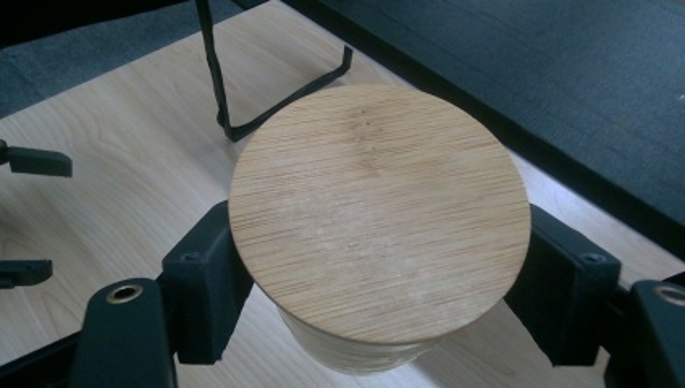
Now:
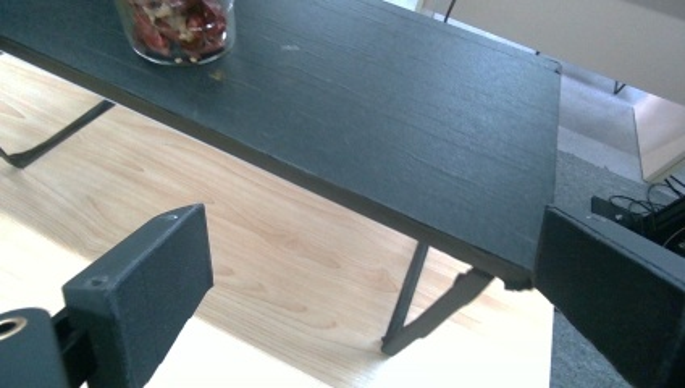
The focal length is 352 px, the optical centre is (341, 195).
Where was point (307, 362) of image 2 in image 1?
out of view
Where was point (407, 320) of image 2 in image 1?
out of view
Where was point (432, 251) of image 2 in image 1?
hidden
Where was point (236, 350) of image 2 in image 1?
out of view
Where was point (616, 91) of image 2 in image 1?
out of view
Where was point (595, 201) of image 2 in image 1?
out of view
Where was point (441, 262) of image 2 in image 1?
hidden
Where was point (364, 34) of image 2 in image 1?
out of view
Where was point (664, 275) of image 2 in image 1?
on the gripper
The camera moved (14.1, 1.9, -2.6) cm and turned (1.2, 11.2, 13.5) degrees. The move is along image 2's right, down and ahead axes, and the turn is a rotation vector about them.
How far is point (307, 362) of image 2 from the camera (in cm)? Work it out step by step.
Same point in image 1: out of view, so can't triangulate
Depth by eye ≈ 31.3 cm
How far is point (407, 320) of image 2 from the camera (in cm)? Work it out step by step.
Same point in image 1: out of view, so can't triangulate
Depth by eye ≈ 35.0 cm
